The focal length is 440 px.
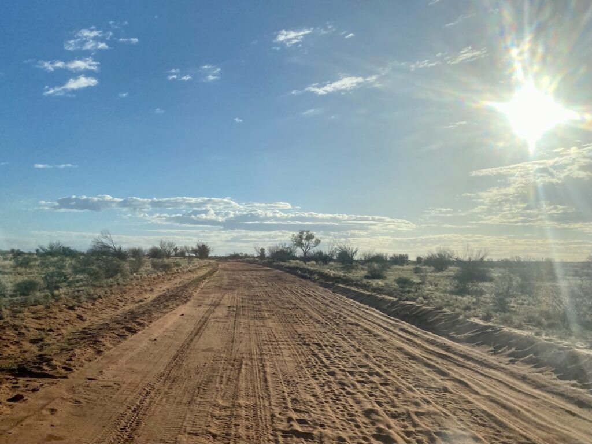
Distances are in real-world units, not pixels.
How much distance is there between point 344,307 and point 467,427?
573 inches

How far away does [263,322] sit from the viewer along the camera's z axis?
1627 centimetres

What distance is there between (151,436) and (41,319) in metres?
10.5

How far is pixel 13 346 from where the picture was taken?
1094 cm

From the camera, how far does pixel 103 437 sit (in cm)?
586

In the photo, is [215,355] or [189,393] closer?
[189,393]

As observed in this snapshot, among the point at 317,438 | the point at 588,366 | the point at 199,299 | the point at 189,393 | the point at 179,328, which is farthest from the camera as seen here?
the point at 199,299

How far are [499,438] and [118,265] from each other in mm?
28878

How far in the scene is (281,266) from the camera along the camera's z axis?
73.1 metres

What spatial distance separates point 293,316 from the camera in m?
17.8

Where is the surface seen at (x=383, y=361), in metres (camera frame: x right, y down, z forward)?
(2.08, 3.32, 10.41)

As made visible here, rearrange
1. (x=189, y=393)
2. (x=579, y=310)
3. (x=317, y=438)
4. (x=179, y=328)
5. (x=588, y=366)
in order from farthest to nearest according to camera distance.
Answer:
(x=579, y=310) → (x=179, y=328) → (x=588, y=366) → (x=189, y=393) → (x=317, y=438)

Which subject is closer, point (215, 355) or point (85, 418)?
point (85, 418)

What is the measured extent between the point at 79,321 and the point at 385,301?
1414 centimetres

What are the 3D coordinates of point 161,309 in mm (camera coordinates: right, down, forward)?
(-5632, 3654, 18281)

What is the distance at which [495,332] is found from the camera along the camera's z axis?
13.2 m

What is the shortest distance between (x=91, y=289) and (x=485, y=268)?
1560 inches

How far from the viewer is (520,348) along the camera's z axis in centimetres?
1150

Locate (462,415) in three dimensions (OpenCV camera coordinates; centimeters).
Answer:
(264, 307, 695)

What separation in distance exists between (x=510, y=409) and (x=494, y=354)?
177 inches

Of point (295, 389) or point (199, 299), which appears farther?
point (199, 299)

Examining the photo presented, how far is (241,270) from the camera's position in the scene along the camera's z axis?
57.8 m

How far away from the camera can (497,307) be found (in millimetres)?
19359
